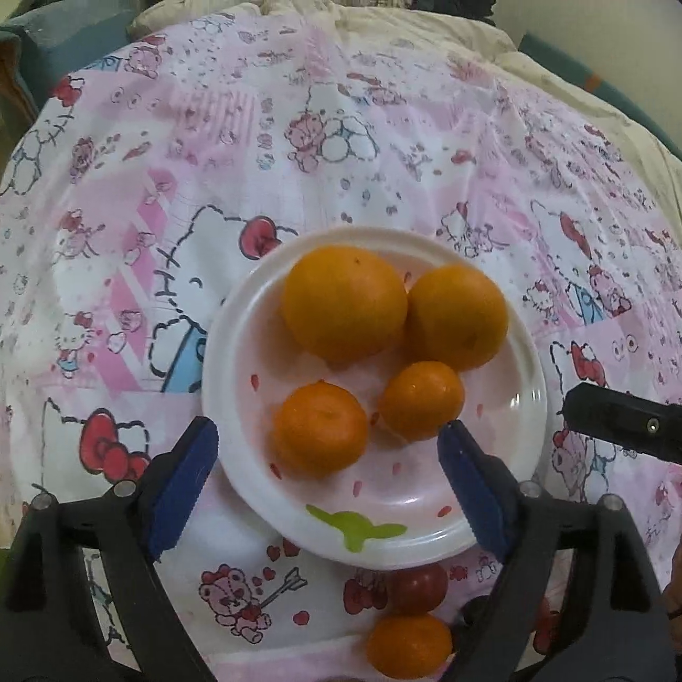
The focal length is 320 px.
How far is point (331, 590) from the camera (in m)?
0.126
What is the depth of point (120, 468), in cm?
12.1
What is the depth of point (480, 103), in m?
0.332
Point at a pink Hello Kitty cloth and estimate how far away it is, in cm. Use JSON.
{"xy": [221, 138], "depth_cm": 24.1}
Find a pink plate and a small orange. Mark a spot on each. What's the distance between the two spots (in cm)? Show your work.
Pink plate: pixel (396, 496), depth ≈ 15.7 cm
Small orange: pixel (320, 427), depth ≈ 13.8 cm
Gap across the image ≈ 6.2 cm
Depth gap = 15.7 − 13.8 = 1.9 cm
Total distance = √(gap across the image² + depth gap²) = √(6.2² + 1.9²) = 6.5 cm
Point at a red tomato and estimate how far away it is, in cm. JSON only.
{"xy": [416, 590], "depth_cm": 11.7}
